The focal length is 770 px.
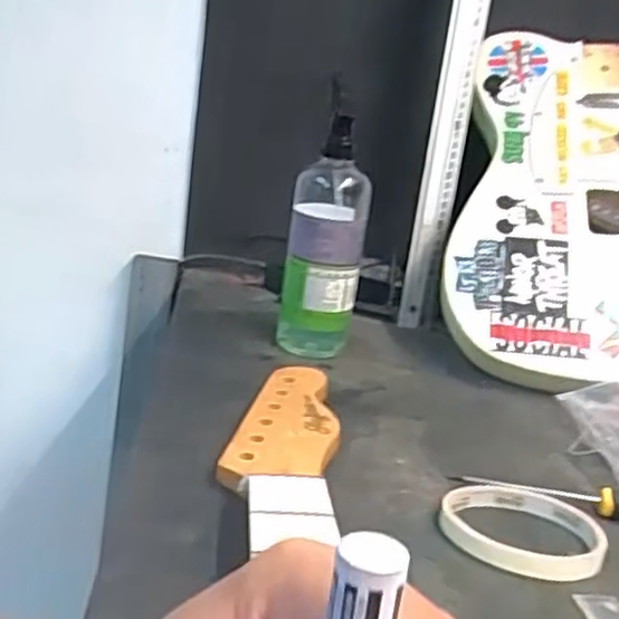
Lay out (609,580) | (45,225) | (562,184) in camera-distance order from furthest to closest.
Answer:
(45,225) → (562,184) → (609,580)

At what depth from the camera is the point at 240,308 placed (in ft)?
2.675

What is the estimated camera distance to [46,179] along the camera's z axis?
40.62 inches

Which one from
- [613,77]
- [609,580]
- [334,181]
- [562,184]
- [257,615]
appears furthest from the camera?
[613,77]

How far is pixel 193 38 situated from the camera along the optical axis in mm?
839

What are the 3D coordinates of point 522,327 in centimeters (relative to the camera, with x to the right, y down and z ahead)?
(18.6, 1.6, 68.0)

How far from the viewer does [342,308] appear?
0.687 m

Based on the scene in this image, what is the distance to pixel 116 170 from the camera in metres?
1.006

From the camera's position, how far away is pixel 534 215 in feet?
2.398

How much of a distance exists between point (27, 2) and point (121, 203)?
263mm

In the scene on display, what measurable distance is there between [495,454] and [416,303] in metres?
0.278

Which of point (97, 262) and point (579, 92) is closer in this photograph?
point (579, 92)

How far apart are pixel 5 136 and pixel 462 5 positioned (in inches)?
23.83

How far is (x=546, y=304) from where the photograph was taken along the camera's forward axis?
0.690m

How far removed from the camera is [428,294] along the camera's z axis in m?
0.814

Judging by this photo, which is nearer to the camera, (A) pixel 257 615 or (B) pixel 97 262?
(A) pixel 257 615

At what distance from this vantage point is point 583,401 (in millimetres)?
634

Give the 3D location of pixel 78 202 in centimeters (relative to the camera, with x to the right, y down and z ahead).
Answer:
(-31.1, -14.4, 104.3)

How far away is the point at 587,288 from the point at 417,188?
21.9cm

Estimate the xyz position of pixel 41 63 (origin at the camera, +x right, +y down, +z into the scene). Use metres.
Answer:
(-0.328, -0.301, 0.950)

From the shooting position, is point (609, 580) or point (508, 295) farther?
point (508, 295)

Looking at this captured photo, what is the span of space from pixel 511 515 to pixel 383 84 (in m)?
0.538

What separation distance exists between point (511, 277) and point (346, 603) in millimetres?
584
